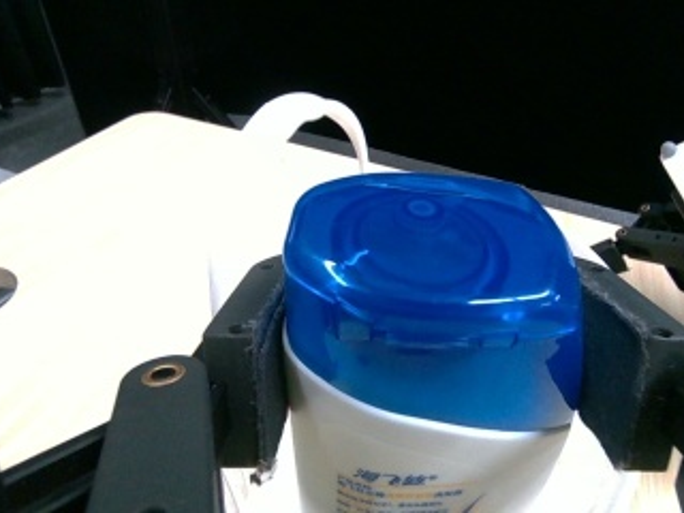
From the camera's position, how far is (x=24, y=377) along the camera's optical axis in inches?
9.61

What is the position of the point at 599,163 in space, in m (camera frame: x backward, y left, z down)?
(-1.034, -0.605, -0.219)

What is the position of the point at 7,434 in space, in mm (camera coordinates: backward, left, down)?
(-221, 149, 80)

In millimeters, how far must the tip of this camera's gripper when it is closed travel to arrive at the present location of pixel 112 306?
228

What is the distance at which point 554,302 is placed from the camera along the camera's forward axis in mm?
70

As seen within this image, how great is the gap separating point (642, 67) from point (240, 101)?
3.424 feet

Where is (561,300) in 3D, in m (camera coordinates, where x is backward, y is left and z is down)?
(-0.071, -0.035, 0.007)

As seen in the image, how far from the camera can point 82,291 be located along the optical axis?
0.29 m

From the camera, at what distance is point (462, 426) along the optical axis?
73 millimetres

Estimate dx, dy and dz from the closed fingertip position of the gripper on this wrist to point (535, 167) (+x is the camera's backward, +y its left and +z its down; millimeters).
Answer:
(-1002, -462, -229)

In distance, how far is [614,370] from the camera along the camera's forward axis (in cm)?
7.4

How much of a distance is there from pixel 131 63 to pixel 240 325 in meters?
1.47

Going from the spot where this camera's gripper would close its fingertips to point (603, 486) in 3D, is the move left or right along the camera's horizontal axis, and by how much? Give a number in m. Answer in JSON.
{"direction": "right", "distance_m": 0.102}

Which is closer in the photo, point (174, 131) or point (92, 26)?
point (174, 131)

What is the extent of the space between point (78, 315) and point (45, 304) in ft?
0.07

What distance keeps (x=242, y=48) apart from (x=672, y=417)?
1374 mm

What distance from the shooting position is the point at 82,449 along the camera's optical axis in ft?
0.22

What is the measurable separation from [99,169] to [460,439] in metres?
0.40

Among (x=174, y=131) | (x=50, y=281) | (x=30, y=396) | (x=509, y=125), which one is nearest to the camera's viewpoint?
(x=30, y=396)

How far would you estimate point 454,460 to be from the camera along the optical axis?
0.07m

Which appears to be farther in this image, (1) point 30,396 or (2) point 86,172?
(2) point 86,172

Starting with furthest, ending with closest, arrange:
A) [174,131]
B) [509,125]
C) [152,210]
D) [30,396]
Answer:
1. [509,125]
2. [174,131]
3. [152,210]
4. [30,396]

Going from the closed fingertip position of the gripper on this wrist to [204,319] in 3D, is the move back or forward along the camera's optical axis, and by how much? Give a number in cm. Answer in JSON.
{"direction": "forward", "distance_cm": 16.2}

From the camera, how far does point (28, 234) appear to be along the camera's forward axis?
32.9 cm

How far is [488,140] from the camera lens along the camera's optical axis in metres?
1.12

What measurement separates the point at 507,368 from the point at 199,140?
416mm
